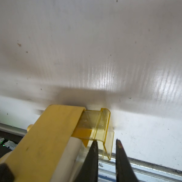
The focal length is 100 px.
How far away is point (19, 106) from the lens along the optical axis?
0.556ft

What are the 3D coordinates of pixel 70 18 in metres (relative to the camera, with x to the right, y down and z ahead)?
(-0.017, -0.059, 0.091)

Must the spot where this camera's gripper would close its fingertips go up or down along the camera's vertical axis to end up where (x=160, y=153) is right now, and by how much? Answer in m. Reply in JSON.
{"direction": "down", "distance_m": 0.029}

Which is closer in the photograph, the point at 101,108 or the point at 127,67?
the point at 127,67

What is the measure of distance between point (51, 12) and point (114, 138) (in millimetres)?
149

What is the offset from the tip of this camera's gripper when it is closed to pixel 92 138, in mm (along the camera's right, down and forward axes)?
(-12, -7, 3)

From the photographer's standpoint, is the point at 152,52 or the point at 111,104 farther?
the point at 111,104

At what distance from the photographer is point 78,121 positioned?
11.1cm

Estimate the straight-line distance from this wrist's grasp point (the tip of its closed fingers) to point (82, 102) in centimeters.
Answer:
5.5

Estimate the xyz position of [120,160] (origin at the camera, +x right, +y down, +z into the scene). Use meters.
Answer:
(0.021, 0.045, 0.069)

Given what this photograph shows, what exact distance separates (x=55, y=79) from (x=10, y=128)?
6.02 inches

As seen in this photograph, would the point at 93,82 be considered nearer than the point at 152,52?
No

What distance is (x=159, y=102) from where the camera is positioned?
9.7 centimetres

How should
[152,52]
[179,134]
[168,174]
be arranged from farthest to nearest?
1. [168,174]
2. [179,134]
3. [152,52]

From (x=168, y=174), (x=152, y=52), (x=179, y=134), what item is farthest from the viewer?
(x=168, y=174)

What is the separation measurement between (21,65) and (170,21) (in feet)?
0.513

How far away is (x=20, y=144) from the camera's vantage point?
114 millimetres

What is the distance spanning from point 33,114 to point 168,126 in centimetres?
18.4

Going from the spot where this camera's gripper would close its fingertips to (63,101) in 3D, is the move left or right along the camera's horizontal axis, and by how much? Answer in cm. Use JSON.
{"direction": "left", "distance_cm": 4.8}

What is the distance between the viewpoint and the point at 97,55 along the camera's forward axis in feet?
0.320

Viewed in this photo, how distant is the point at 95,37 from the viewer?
0.091 meters

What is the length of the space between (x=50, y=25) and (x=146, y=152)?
179 millimetres

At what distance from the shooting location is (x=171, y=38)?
0.236ft

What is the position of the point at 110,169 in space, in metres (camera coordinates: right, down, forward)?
(0.035, 0.125, 0.172)

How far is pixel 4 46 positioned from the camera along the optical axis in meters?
0.128

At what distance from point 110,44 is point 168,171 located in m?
0.181

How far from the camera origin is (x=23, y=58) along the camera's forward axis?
0.127m
